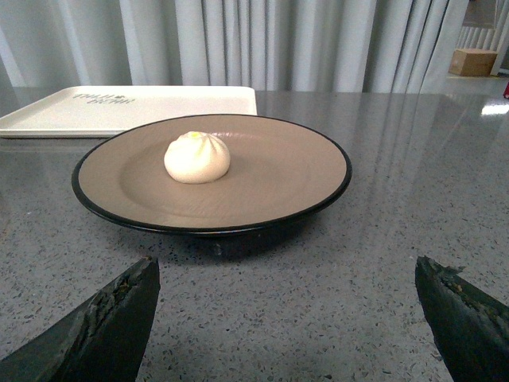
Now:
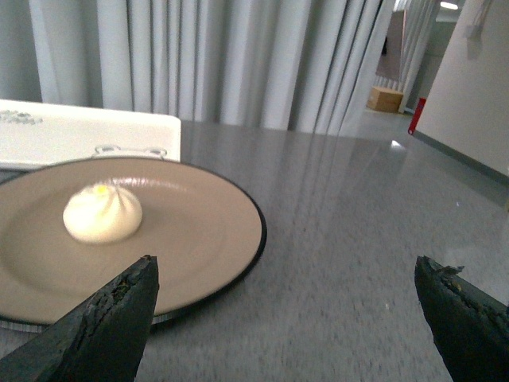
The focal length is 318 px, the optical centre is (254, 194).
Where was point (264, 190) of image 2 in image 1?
[342, 145]
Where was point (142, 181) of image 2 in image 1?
[227, 134]
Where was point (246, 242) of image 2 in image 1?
[331, 175]
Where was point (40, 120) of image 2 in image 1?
[133, 100]
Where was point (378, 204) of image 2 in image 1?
[472, 153]
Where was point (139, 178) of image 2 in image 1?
[224, 132]
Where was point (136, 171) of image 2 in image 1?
[221, 126]
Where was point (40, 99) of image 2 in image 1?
[131, 82]
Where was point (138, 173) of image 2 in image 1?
[223, 127]
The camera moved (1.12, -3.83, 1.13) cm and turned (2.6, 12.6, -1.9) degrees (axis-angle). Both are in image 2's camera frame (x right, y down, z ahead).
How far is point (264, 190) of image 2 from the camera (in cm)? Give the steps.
Same point in image 1: (342, 145)
Lens distortion: small
Without the rotation = (342, 145) rotated by (-2.6, -12.6, 1.9) degrees = (271, 163)
Shift in y = 163 - 190 = -27 px
Pixels from centre = 163 - 194 = -31 px
Depth = (focal length * move down - pixels from centre * move ahead) / shift = (318 * (-3.83) - (-31) * 1.13) / (-27) = (-1217.94 - (-35.03)) / (-27) = -1182.91 / (-27) = 43.8 cm
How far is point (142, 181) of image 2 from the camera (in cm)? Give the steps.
Same point in image 1: (227, 134)
Lens distortion: small
Without the rotation = (227, 134) rotated by (-2.6, -12.6, 1.9) degrees = (156, 145)
Shift in y = 145 - 181 = -36 px
Pixels from centre = 145 - 194 = -49 px
Depth = (focal length * move down - pixels from centre * move ahead) / shift = (318 * (-3.83) - (-49) * 1.13) / (-36) = (-1217.94 - (-55.37)) / (-36) = -1162.57 / (-36) = 32.3 cm
